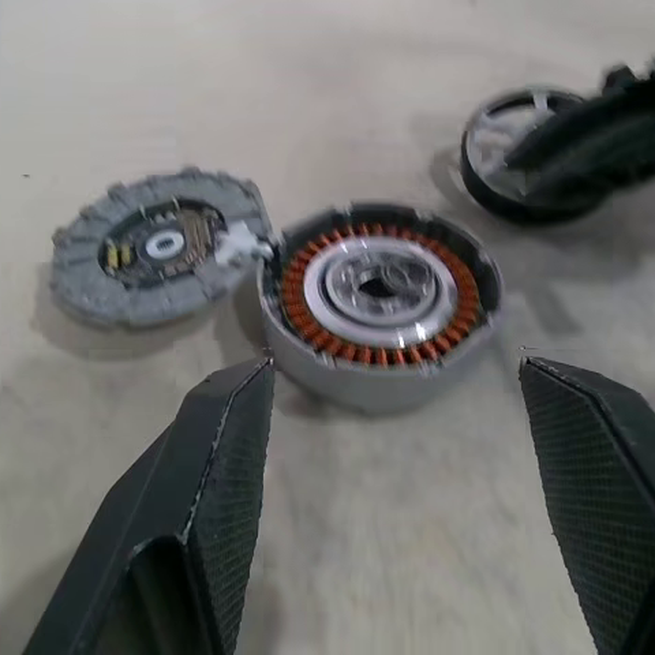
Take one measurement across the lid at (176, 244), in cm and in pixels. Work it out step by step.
Real span: about 8.8 cm
Endpoints: (52, 274), (269, 222)
Span in pixels = sqrt((269 - 52)^2 + (274 - 222)^2) = 223 px
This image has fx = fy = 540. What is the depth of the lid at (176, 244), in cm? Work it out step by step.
Distance from the camera = focal length * real span / span in pixels = 540 * 8.8 / 223 = 21.3 cm
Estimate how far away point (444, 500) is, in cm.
17.5
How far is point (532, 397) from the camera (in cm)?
10.4
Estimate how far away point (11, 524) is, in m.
0.165
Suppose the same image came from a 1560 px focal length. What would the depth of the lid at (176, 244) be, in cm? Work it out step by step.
Distance from the camera = focal length * real span / span in pixels = 1560 * 8.8 / 223 = 61.6 cm
